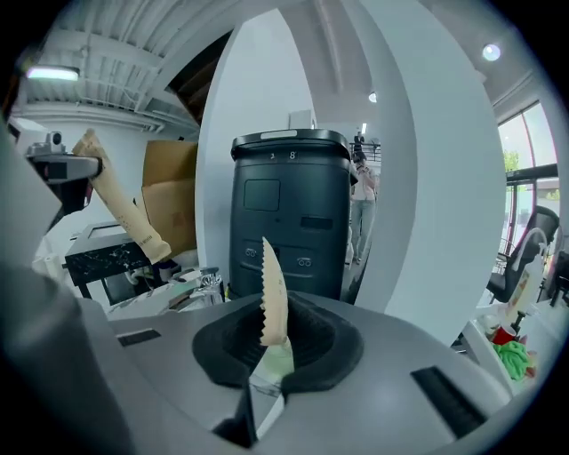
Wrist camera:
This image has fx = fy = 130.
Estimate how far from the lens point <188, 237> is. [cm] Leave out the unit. 80.1
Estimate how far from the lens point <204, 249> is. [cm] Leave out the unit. 72.0
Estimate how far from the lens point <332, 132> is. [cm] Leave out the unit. 39.0
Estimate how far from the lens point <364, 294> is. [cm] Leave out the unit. 37.7
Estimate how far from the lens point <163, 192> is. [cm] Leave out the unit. 63.6
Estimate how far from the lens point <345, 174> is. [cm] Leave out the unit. 48.2
